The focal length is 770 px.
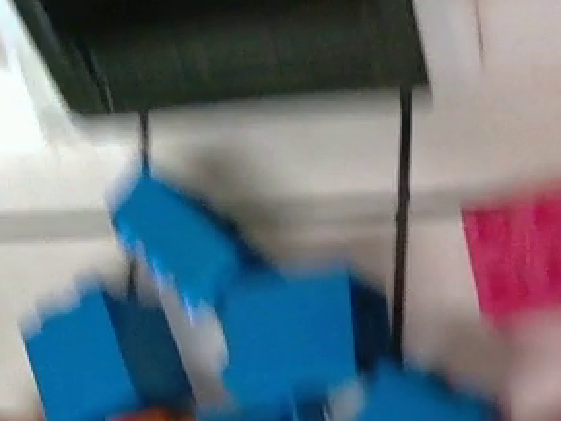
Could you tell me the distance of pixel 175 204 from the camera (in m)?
0.239

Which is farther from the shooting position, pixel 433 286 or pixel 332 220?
pixel 332 220

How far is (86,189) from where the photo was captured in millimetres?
299

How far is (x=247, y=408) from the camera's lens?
218 mm

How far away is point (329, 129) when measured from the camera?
25.8 centimetres

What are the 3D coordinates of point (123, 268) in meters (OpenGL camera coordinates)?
(-0.054, -0.021, -0.282)

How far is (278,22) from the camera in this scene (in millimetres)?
223

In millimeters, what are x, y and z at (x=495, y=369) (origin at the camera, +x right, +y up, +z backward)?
(62, -46, -211)

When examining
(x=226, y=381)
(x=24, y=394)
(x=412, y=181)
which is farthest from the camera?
(x=24, y=394)

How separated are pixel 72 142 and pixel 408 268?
146mm

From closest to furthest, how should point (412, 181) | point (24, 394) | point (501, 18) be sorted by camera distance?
point (501, 18) < point (412, 181) < point (24, 394)

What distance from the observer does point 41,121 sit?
10.62 inches

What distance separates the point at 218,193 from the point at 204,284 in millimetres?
52

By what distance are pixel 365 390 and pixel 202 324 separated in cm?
7.9

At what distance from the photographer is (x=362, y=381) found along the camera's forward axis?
0.656ft

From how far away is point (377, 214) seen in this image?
242mm

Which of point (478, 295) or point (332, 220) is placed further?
point (332, 220)

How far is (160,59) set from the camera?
0.242 m

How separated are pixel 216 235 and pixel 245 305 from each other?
0.081 ft

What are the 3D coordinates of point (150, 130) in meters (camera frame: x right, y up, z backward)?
(-0.046, 0.028, -0.293)

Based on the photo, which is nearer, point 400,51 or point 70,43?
point 400,51

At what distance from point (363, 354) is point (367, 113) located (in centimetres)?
8.5

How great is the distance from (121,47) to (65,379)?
0.333ft
